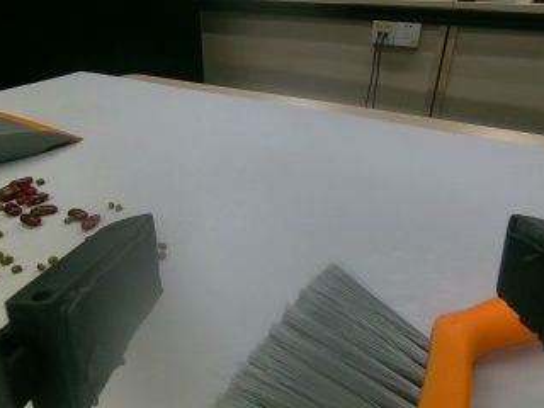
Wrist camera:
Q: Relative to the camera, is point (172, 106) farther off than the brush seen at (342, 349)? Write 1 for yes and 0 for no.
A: 1
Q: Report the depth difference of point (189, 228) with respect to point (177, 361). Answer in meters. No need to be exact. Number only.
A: 0.08
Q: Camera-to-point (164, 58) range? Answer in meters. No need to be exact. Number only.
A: 1.35
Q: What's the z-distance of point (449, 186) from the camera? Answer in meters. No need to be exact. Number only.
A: 0.28
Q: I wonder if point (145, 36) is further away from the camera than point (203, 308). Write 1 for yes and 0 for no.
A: 1
